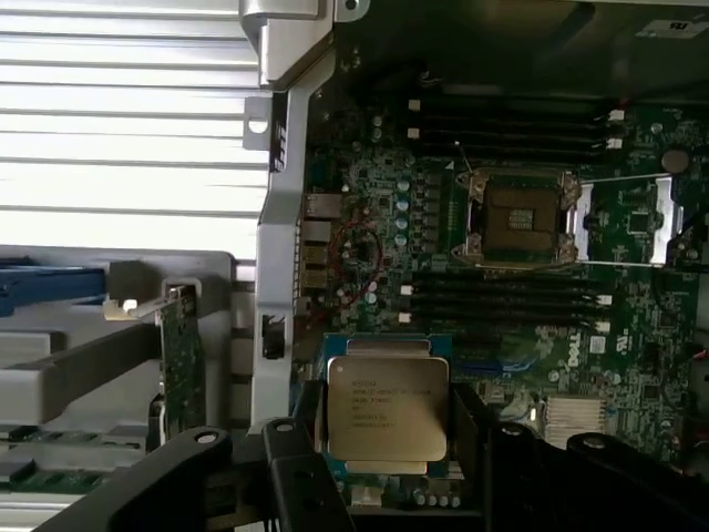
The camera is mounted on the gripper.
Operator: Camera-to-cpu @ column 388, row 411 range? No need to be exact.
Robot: 14 cm
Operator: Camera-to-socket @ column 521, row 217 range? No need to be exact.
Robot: 34 cm
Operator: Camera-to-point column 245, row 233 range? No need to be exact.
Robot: 36 cm
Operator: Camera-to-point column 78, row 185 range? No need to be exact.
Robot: 36 cm
